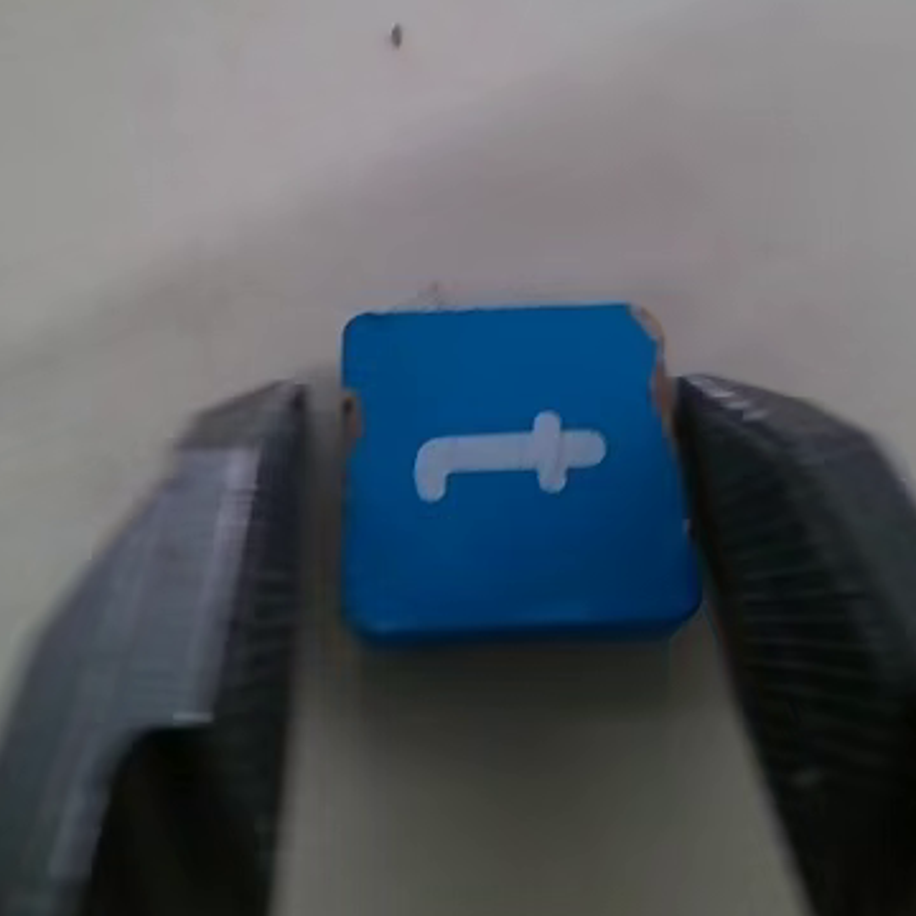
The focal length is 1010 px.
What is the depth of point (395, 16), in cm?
13.0
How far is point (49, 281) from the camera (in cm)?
11.3
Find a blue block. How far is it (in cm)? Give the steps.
Position in the image: (510, 482)
Endpoints: (347, 478), (677, 469)
Apparent span = sqrt((677 - 347)^2 + (478 - 469)^2) = 330 px
Real span: about 3.0 cm
Depth = focal length * real span / apparent span = 1010 * 3.0 / 330 = 9.2 cm
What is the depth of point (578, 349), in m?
0.097
